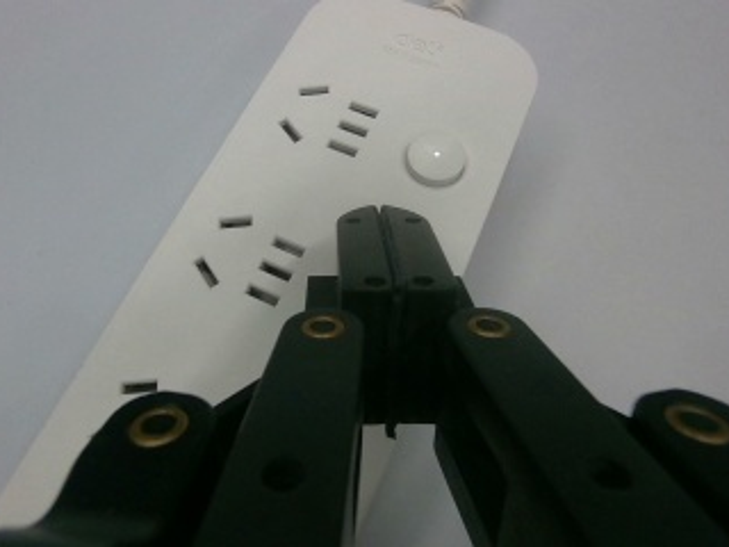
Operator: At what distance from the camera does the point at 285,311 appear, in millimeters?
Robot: About 114 mm
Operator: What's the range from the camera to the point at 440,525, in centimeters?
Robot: About 12.4 cm
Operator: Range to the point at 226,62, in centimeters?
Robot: About 17.8 cm
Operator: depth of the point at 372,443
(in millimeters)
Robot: About 93 mm
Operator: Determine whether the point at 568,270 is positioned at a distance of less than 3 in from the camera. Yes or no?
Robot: No
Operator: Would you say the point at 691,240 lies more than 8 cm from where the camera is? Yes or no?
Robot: Yes
